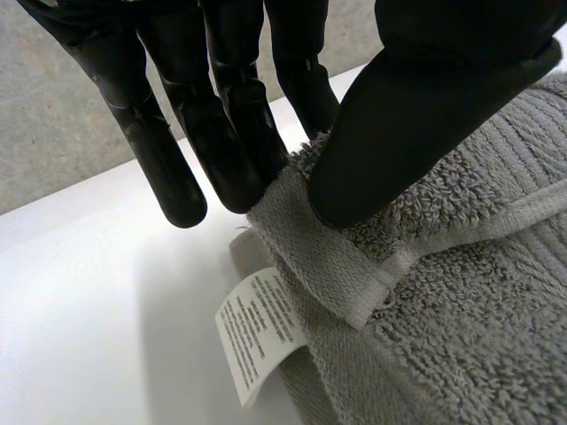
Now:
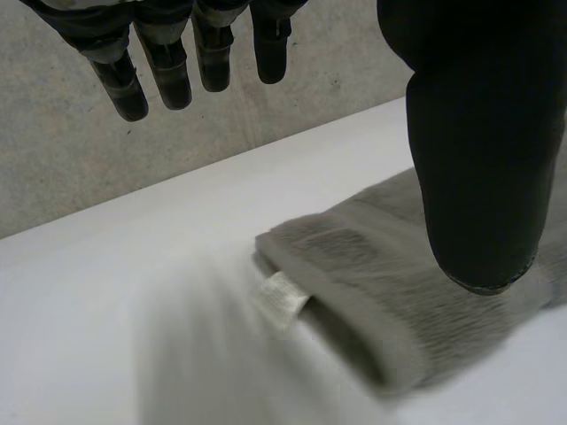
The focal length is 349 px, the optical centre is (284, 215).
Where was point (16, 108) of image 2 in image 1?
out of view
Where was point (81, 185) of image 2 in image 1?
[85, 146]
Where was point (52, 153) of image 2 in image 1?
[44, 104]
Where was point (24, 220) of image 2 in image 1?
[17, 193]
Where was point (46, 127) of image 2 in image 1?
[31, 68]
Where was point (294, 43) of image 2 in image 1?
out of view
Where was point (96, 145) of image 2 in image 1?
[99, 92]
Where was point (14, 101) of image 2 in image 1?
out of view
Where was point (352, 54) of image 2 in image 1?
out of view
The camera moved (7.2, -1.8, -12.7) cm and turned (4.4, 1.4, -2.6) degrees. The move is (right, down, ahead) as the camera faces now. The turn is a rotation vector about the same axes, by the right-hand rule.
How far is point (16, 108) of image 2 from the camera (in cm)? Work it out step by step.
In image 1: out of view, so can't triangulate
Estimated depth ~ 52.2 cm
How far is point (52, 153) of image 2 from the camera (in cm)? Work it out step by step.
In image 1: (44, 104)
Lens distortion: small
With the camera's turn undone = (44, 104) rotated by (-4.4, -1.4, 2.6) degrees = (42, 120)
Parallax in y = 120 - 153 = -33 px
Pixels from centre = 120 - 215 = -95 px
Depth = (focal length * move down - pixels from centre * move ahead) / parallax = (349 * (-1.8) - (-95) * (-12.7)) / (-33) = (-628.2 - 1206.5) / (-33) = -1834.7 / (-33) = 55.6 cm
